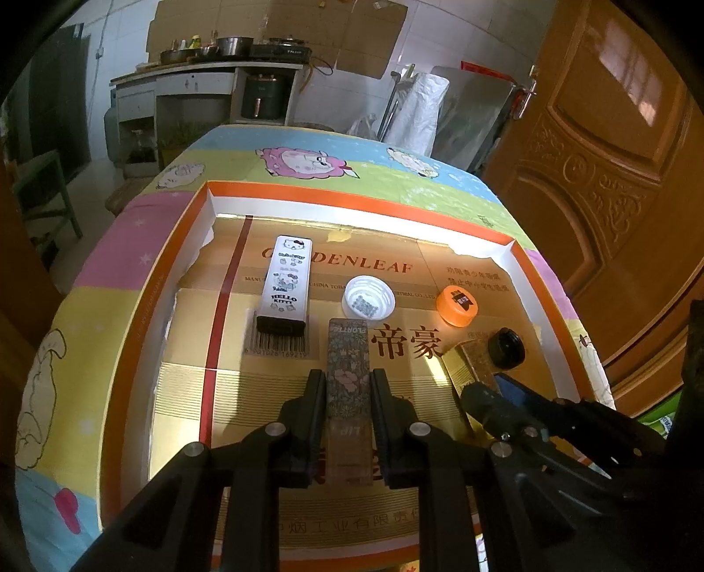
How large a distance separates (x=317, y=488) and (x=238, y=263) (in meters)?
0.141

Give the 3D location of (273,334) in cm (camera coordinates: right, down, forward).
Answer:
(-4.0, 1.4, 13.8)

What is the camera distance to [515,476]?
0.052 m

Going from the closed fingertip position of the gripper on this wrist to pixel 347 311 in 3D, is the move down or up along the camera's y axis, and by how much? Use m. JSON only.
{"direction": "up", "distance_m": 0.032}

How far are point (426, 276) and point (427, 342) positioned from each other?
0.211 feet

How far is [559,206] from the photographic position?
20.79 inches

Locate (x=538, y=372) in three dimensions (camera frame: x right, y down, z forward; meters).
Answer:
(0.154, 0.053, 0.176)

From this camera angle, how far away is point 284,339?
0.140 m

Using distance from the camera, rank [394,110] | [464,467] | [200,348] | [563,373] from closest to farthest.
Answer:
[464,467] → [200,348] → [563,373] → [394,110]

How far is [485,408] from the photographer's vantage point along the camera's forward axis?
117 millimetres

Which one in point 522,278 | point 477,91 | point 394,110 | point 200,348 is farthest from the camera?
point 394,110

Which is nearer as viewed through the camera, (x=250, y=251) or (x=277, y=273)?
(x=277, y=273)

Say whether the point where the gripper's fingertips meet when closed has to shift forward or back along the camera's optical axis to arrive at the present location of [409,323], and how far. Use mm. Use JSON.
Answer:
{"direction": "forward", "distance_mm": 39}

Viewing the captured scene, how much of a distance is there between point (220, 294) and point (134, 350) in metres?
0.063

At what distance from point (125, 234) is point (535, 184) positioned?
0.931 metres

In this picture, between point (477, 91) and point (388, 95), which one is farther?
point (388, 95)

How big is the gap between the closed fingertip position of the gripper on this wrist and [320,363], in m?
0.017

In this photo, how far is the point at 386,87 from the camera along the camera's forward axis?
1.387m

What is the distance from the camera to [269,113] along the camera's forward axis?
1174 mm

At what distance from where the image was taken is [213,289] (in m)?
0.148

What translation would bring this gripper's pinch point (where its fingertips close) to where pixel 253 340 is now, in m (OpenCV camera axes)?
(-0.050, -0.018, 0.004)

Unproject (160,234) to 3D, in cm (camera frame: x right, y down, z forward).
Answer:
(-14.8, -5.8, 16.9)

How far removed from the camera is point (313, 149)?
33.6cm

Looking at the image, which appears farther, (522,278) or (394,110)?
(394,110)

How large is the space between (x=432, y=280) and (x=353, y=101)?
6.080 ft

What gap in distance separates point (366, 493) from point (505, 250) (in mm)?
258

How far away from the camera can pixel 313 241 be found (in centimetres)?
19.9
